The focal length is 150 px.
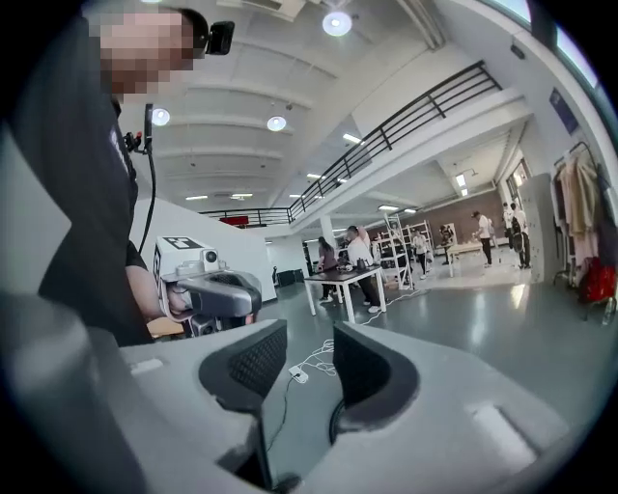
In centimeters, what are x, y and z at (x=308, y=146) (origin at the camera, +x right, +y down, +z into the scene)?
(-5.5, -346.5, 438.8)

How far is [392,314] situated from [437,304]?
26.61 inches

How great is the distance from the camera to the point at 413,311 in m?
1.648

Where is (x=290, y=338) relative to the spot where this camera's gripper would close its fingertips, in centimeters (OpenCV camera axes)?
(-26.0, 116.5, 165.4)

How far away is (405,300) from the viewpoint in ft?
6.713

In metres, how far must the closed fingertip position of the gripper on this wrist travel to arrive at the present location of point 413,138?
2.963

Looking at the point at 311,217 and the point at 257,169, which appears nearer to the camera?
the point at 311,217

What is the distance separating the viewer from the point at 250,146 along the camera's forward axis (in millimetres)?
4634

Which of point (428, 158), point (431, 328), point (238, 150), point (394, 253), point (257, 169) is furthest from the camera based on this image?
point (257, 169)

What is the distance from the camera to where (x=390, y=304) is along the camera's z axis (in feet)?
6.837

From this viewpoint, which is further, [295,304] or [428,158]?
[295,304]

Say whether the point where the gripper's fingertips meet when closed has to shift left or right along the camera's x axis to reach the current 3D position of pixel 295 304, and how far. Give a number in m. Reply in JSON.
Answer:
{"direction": "left", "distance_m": 0.328}

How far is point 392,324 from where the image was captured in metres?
1.505

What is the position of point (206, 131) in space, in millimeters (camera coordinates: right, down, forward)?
(-3336, -3724, 3333)

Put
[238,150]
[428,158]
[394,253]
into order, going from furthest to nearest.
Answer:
1. [238,150]
2. [394,253]
3. [428,158]

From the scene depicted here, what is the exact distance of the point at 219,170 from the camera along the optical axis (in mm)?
5287

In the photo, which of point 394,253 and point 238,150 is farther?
point 238,150

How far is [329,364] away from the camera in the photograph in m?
1.124

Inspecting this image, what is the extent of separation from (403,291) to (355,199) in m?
2.260

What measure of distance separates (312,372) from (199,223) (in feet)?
12.358

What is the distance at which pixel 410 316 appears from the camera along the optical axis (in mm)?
1534

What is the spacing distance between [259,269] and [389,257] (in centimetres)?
327.9

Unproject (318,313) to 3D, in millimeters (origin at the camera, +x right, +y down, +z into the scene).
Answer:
(145, 1190, 2502)

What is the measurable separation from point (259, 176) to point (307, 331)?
6870 mm

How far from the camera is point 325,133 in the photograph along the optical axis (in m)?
3.686

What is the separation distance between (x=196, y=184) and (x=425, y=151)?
8215 millimetres

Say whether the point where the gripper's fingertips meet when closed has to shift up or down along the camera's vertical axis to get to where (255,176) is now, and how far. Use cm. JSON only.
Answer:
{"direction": "up", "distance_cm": 344.9}
